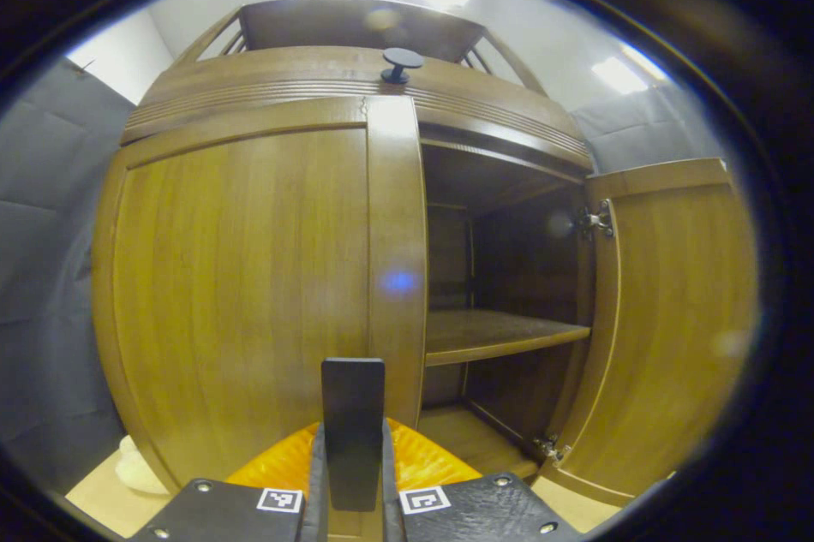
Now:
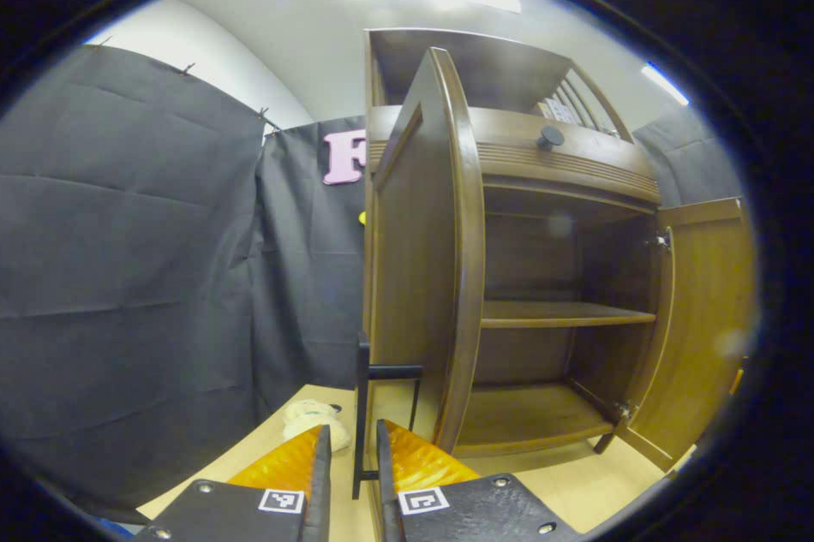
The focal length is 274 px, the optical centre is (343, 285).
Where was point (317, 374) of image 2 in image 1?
hidden
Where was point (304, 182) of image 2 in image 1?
hidden
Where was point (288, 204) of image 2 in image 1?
hidden
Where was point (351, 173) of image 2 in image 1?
hidden
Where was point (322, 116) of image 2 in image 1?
hidden
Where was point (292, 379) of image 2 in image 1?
hidden
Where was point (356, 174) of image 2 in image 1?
hidden
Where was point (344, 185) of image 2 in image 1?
hidden
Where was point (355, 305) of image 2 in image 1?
hidden
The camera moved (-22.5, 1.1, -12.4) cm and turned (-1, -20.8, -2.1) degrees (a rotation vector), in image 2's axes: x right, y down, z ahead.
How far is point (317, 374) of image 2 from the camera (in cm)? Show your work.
Match in image 1: hidden, so can't triangulate
Depth by eye ≈ 118.2 cm
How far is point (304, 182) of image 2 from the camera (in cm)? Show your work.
Match in image 1: hidden, so can't triangulate
Depth by eye ≈ 127.0 cm
